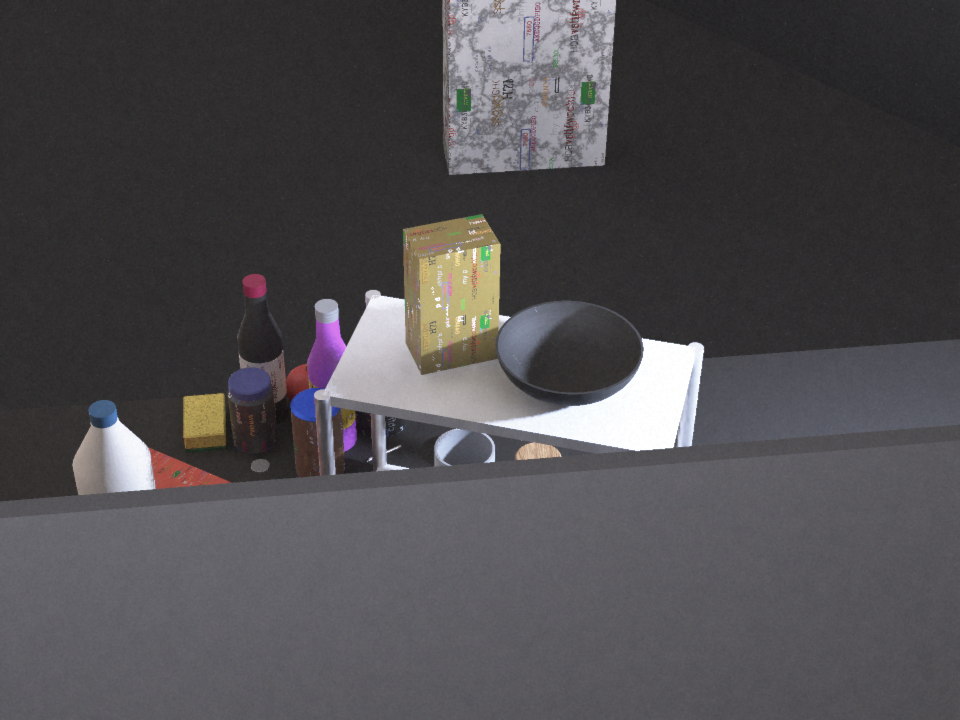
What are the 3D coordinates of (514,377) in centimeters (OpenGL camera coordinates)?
(3.8, -1.9, -179.9)

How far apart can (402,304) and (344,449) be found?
12.34 inches

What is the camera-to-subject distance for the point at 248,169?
4064 mm

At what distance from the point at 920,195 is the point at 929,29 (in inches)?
17.24

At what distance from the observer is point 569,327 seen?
6.271 feet

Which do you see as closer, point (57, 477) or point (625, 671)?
point (625, 671)

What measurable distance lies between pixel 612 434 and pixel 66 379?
1927 mm

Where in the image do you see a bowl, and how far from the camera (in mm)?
[569,352], 1903 mm

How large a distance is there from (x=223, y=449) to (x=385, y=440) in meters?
0.235

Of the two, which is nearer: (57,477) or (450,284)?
(450,284)

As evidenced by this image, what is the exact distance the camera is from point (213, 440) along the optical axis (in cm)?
219.9

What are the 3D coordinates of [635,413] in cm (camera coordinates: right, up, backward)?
(17.5, -6.0, -182.8)

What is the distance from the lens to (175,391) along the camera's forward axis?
11.177ft

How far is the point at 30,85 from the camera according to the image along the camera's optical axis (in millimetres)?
4372

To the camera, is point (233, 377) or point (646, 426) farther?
point (233, 377)

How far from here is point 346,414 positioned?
217.5 centimetres

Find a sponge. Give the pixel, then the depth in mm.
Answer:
[205,423], 2210 mm

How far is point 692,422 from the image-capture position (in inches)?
78.21

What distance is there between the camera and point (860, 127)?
13.937 ft
